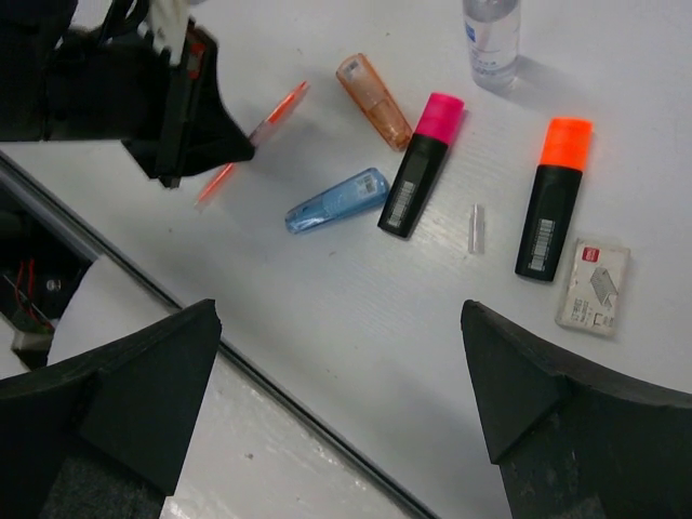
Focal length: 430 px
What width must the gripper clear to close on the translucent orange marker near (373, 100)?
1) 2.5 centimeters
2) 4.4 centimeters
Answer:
1) 2.5 centimeters
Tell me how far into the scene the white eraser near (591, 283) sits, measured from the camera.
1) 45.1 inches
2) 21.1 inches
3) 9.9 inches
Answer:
3) 9.9 inches
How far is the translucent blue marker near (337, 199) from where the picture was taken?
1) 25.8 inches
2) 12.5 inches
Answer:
2) 12.5 inches
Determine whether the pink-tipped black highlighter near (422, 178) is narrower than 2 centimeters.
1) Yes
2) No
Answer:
2) No
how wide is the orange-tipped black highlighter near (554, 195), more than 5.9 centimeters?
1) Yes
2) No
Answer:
2) No
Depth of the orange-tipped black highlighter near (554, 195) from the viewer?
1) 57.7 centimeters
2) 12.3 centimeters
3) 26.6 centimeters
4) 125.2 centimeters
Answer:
3) 26.6 centimeters
